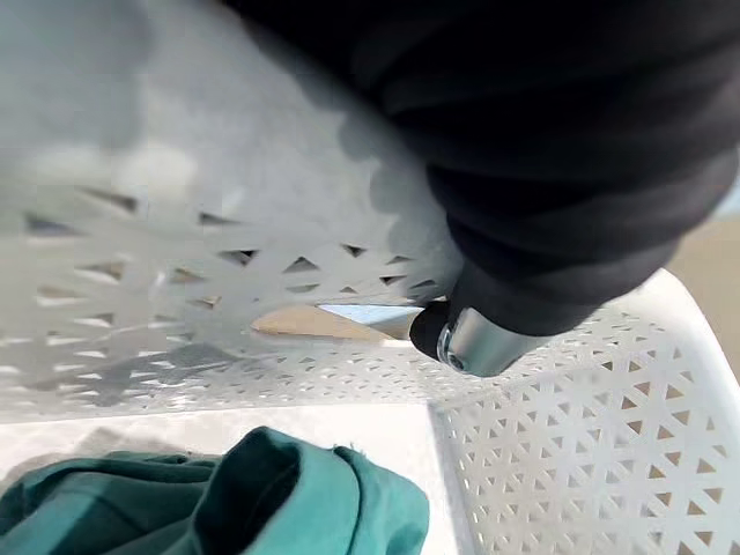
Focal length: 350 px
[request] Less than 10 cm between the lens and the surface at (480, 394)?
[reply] no
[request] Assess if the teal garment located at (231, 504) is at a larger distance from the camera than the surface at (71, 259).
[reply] yes
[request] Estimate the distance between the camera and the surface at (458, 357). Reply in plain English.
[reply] From the viewpoint of this photo, the surface at (458, 357) is 9.5 cm away.
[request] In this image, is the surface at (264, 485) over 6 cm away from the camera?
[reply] yes
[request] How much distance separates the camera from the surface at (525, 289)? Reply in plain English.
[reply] Seen from the camera, the surface at (525, 289) lies at a depth of 6.5 cm.
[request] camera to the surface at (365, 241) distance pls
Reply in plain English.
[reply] Measured from the camera, the surface at (365, 241) is 7.1 cm away.
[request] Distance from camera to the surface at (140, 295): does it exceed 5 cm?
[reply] yes
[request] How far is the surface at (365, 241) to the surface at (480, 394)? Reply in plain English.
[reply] A string stretched from the surface at (365, 241) to the surface at (480, 394) would measure 20.1 cm.
